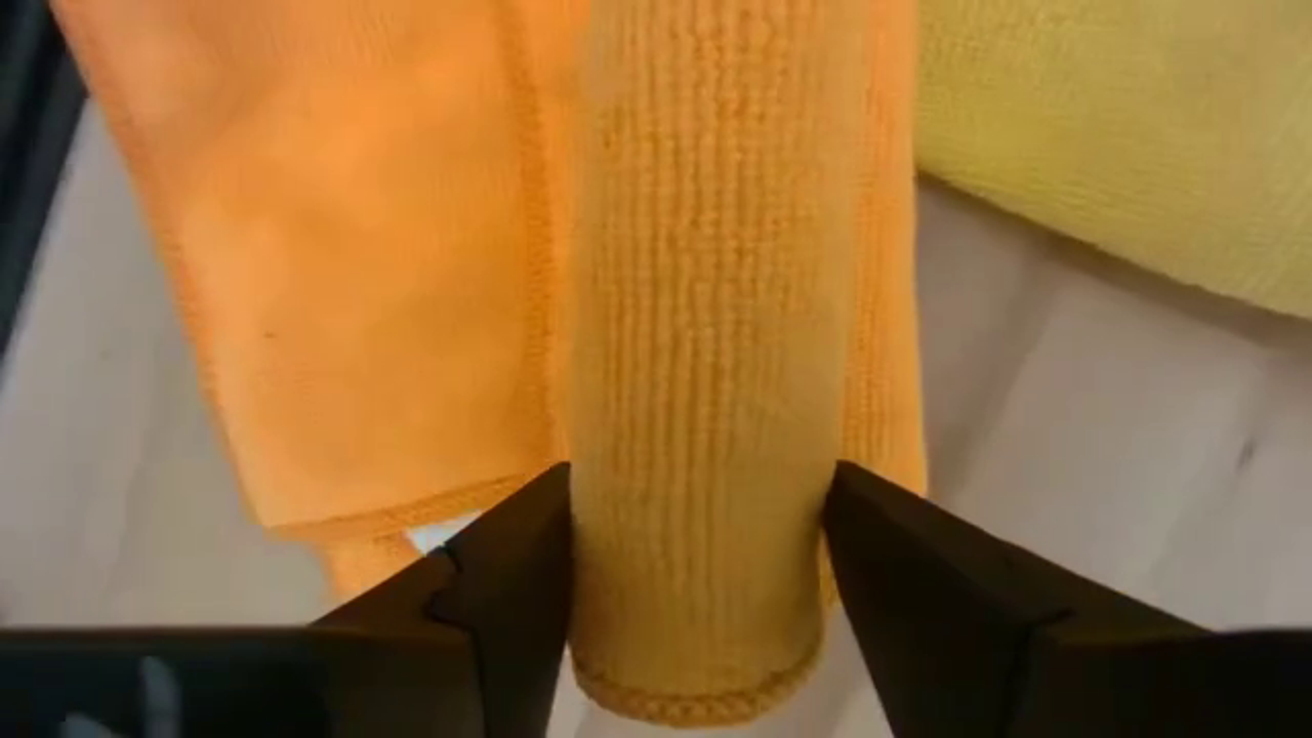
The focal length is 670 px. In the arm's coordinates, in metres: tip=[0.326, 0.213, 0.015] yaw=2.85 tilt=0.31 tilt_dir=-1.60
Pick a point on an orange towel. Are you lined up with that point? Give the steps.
Orange towel: pixel (700, 370)
Going straight down, the gripper lands at: (716, 485)
Gap right in the image: about -0.002 m
Gap up in the image: about 0.021 m
Image right, in the arm's axes = (cos(yaw), sin(yaw)) = (cos(2.85), sin(2.85)) = (-0.958, 0.287)
Image up, in the arm's axes = (-sin(yaw), cos(yaw)) = (-0.287, -0.958)
Move = gap right * image right + gap up * image up = -0.002 * (-0.958, 0.287) + 0.021 * (-0.287, -0.958) = (-0.004, -0.021) m
Target = tip + move = (0.326, 0.213) + (-0.004, -0.021) = (0.322, 0.192) m
Distance to move = sqrt((-0.004)^2 + (-0.021)^2) = 0.021 m
Lined up (within 0.02 m)? 0.021 >= 0.02, so no
